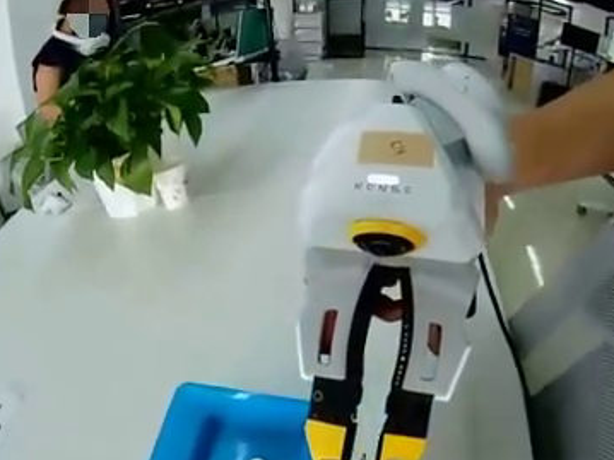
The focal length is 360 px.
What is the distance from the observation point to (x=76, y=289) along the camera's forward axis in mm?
478

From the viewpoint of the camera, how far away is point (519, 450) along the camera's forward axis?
223mm

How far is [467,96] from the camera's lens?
0.366 ft

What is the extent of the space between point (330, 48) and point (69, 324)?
19.030 feet

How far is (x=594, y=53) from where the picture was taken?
3.206 m

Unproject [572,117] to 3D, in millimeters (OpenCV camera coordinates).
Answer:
(186, -95, 205)

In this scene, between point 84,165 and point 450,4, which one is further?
point 450,4

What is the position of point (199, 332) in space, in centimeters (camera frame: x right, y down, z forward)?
(-12.3, 10.9, 38.2)

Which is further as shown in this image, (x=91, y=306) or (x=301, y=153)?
(x=301, y=153)

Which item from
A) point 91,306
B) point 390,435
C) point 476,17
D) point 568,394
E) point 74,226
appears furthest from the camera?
point 476,17

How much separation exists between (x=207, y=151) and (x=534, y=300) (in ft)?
2.593

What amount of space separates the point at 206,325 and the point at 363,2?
580.4 centimetres

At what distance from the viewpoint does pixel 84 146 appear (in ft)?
1.582

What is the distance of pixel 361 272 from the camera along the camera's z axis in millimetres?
170

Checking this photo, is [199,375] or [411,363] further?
[199,375]

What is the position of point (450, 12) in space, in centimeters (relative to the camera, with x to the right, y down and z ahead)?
(193.6, -339.1, 443.1)

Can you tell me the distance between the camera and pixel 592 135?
20.1cm

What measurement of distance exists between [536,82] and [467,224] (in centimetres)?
529.6

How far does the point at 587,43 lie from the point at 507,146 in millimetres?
5220

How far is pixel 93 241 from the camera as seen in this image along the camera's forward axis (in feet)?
1.933

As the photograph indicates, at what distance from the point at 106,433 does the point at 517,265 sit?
1763 mm

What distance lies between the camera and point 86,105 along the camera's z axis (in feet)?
1.571

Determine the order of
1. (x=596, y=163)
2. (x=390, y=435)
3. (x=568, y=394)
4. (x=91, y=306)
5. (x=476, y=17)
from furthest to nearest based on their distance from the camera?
(x=476, y=17) → (x=91, y=306) → (x=568, y=394) → (x=596, y=163) → (x=390, y=435)
